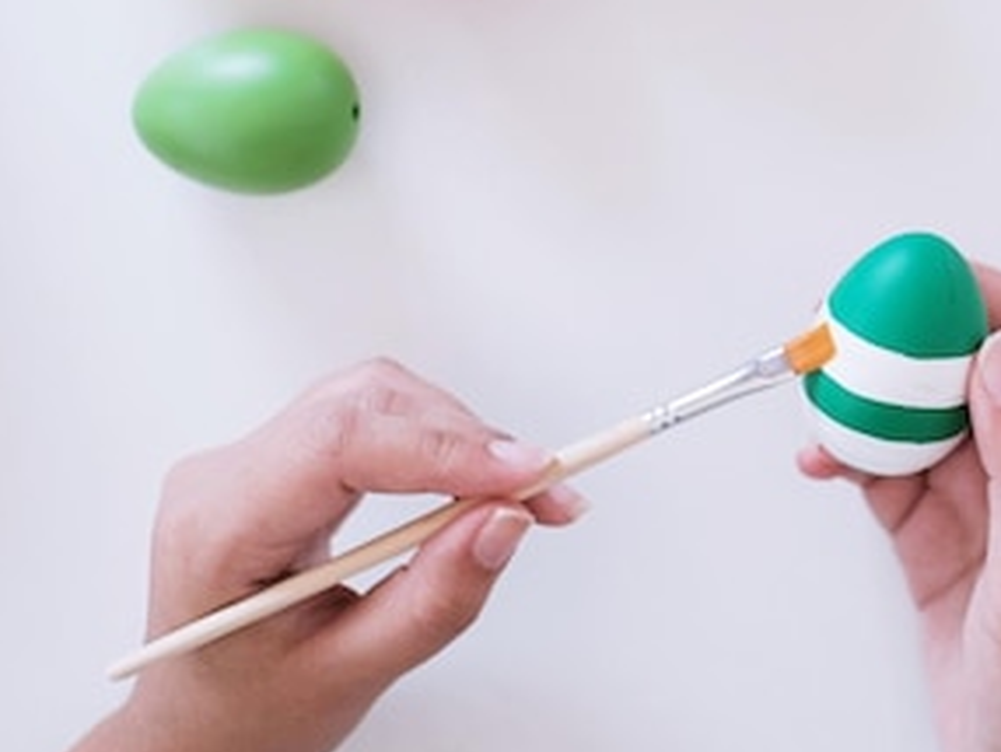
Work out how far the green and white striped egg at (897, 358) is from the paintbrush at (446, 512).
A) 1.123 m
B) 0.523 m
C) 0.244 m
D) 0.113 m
D
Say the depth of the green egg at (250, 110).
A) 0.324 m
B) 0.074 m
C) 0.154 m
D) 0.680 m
D
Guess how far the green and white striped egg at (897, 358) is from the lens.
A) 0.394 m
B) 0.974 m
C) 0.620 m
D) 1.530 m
C
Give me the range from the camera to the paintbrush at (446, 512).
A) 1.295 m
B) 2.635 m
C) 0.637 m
C
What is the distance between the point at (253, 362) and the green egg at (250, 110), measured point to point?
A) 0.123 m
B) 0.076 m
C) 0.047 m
B
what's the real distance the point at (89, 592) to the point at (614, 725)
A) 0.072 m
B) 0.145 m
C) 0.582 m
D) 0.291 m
B
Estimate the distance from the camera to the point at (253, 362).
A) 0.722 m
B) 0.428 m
A
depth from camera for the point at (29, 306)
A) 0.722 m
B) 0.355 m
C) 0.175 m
A
